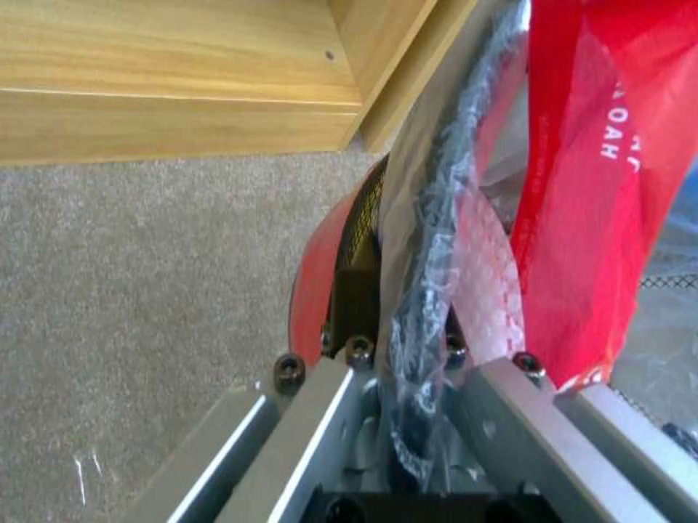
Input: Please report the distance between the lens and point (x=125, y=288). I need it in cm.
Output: 38.0 cm
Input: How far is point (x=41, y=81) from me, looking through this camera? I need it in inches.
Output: 12.4 in
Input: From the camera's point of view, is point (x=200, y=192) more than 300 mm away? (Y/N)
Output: Y
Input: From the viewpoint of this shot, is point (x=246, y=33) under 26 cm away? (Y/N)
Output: N
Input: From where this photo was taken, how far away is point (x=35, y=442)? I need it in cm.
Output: 31.0 cm
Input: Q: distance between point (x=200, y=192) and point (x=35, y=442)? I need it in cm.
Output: 25.0 cm
